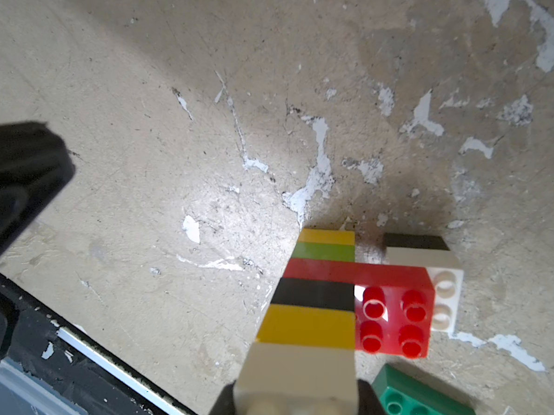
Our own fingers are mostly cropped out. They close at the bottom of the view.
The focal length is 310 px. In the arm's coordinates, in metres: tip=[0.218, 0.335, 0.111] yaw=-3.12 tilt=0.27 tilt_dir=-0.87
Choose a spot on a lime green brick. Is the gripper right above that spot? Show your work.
Lime green brick: at (342, 253)
Where the gripper would land: (293, 400)
Offset right in the picture ≈ 0.012 m
Offset up in the picture ≈ 0.020 m
Picture right, in the arm's axes = (cos(yaw), sin(yaw)) = (cos(-3.12), sin(-3.12)) = (-1.000, -0.022)
Picture up, in the arm's axes = (-sin(yaw), cos(yaw)) = (0.022, -1.000)
Move = offset right · picture right + offset up · picture up = 0.012 · (-1.000, -0.022) + 0.020 · (0.022, -1.000) = (-0.012, -0.020) m
Target = tip + move = (0.218, 0.335) + (-0.012, -0.020) = (0.206, 0.315) m
Length of the move = √((-0.012)² + (-0.020)²) = 0.023 m
Lined up (within 0.02 m)? 0.023 ≥ 0.02, so no
